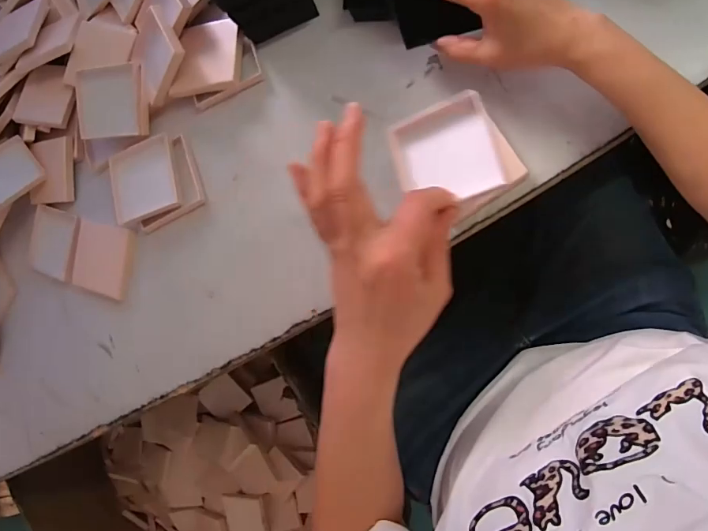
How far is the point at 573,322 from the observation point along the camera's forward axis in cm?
46.0

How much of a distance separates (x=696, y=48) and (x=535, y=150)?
0.716 feet

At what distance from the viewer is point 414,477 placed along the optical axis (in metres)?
0.542

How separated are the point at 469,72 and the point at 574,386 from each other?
0.945 ft

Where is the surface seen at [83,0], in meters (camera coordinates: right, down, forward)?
(-0.340, -0.319, 0.470)

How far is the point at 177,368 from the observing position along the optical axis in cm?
46.5

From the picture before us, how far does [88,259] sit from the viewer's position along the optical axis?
1.568 feet

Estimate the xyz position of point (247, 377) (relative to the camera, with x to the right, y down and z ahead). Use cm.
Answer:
(-19.4, 20.6, 86.6)

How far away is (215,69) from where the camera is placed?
43.5 cm

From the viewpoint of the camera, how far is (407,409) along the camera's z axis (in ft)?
1.827

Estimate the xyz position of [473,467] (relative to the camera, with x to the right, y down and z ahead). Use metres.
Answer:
(0.091, 0.158, 0.347)

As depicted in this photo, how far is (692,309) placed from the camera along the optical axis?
44.9 cm

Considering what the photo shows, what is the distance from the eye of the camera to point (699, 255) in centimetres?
54.1

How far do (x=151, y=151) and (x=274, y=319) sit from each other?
0.673 feet

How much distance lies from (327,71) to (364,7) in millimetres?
74

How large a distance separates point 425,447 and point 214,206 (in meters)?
0.352

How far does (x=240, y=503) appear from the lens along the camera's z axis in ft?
2.522
